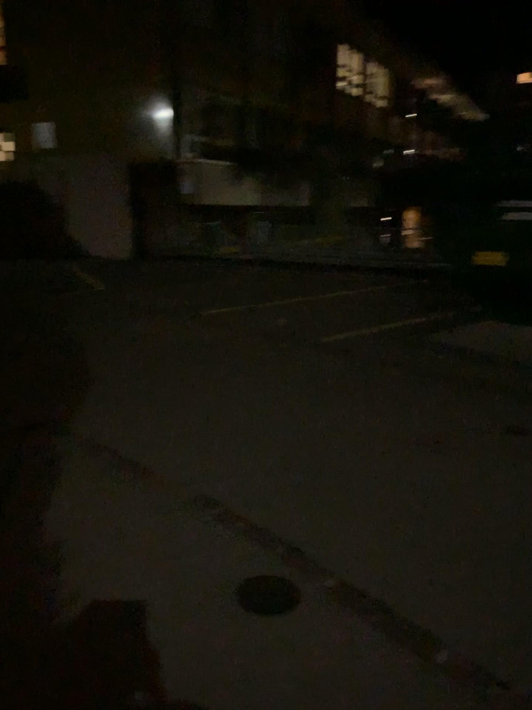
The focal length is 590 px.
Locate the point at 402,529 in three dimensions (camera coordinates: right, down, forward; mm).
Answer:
(696, 928, 3006)

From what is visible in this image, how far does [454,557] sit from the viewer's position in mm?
2770

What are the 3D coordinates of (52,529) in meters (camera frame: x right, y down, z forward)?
(-1.04, 0.89, 2.89)

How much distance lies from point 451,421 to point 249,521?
229cm

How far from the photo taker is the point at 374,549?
111 inches

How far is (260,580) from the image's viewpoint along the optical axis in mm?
2559

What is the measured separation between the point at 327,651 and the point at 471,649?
542 millimetres

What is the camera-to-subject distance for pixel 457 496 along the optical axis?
11.1ft

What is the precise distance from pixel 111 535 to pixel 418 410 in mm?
2937

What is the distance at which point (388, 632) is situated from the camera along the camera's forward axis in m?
2.26

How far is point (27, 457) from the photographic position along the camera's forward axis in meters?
3.80

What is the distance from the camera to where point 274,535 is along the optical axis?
291 centimetres

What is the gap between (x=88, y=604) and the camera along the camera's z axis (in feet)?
7.62

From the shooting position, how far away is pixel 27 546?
9.00 ft

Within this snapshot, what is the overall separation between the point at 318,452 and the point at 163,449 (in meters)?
1.04

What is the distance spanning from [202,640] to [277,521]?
37.3 inches

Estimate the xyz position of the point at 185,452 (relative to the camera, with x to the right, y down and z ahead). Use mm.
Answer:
(-527, 698, 3934)
